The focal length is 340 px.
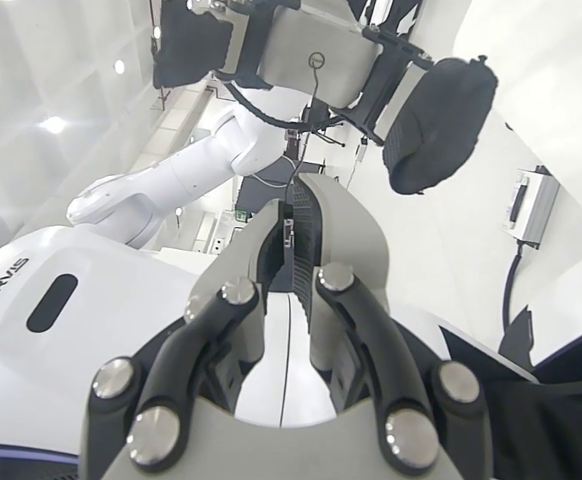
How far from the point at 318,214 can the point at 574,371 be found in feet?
2.60

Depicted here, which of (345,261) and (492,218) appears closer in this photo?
(345,261)

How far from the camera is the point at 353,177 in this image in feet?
13.09

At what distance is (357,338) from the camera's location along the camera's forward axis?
0.08m

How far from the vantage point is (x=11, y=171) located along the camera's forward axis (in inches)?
173.59

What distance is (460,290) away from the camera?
5.516 ft

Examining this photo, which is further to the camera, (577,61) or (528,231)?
(528,231)

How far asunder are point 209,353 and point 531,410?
0.75 metres

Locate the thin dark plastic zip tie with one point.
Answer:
(301,162)

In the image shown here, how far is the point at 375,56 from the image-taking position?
17.3 centimetres

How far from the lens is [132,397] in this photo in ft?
0.23

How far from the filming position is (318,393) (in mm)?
383

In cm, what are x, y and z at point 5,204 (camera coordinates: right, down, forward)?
(-379.5, -50.3, 446.8)

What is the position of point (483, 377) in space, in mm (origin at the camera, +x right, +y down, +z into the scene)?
(350, 242, 664)

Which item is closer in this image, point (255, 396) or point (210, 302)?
point (210, 302)

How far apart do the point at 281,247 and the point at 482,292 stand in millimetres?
1642

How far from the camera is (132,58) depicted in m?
5.84

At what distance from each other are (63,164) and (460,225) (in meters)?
5.64
